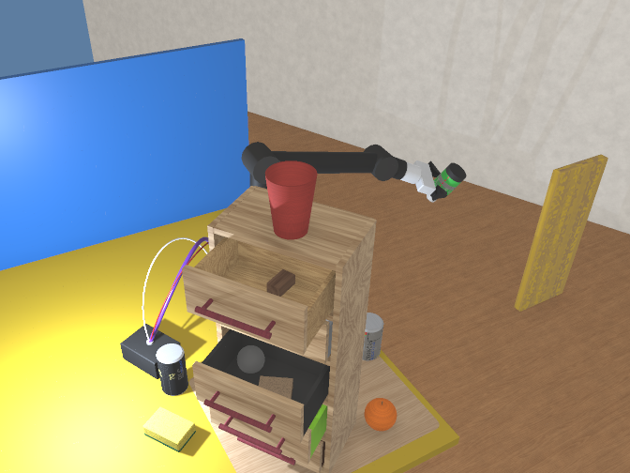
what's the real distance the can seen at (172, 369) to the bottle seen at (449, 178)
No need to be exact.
0.9 meters
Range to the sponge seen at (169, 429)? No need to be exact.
1.4 meters
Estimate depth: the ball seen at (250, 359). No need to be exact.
1.2 meters
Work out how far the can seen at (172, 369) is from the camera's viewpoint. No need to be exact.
1.5 meters
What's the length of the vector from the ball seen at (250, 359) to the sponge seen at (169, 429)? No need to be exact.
0.3 meters
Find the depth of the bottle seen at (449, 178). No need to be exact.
1.7 meters
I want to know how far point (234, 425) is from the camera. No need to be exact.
1.3 meters
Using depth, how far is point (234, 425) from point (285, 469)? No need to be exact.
0.2 meters
